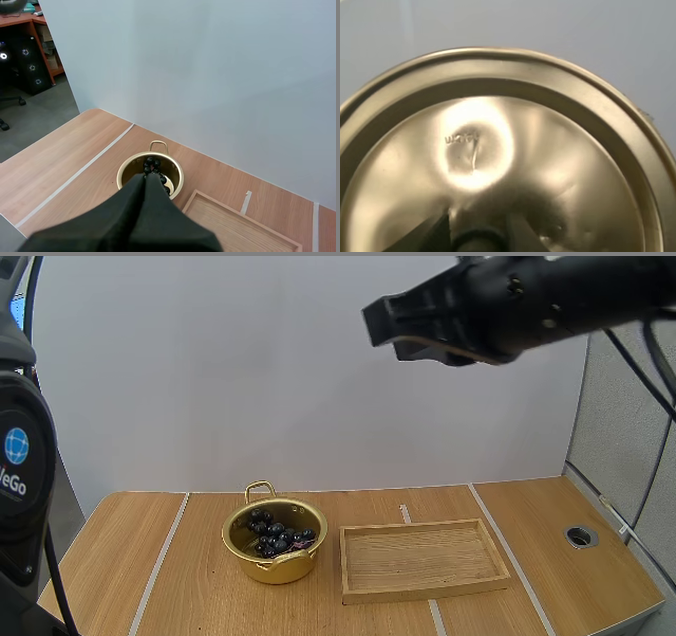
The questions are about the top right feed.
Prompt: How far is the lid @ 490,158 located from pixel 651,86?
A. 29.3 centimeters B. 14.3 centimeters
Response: A

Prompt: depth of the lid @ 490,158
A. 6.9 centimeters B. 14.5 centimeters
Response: B

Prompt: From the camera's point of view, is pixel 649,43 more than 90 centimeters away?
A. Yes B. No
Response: B

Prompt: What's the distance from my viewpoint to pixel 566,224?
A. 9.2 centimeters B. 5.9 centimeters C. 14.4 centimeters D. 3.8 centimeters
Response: C

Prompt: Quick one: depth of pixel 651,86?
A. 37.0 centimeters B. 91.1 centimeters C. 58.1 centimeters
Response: A

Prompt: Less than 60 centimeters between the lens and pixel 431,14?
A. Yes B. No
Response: A

